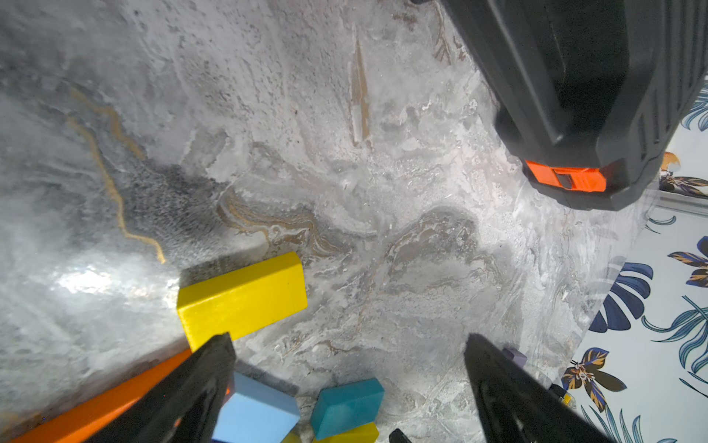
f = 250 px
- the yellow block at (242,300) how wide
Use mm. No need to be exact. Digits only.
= 33
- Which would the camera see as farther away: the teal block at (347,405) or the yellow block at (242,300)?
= teal block
